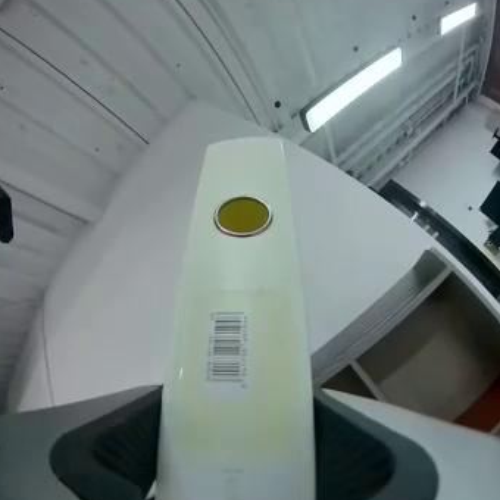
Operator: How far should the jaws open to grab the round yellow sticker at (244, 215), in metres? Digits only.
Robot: 0.029
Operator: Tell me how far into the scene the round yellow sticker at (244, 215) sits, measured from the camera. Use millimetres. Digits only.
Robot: 110
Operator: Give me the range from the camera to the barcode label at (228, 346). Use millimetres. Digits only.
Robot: 89
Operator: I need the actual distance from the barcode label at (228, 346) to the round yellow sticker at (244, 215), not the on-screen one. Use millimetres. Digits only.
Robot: 64
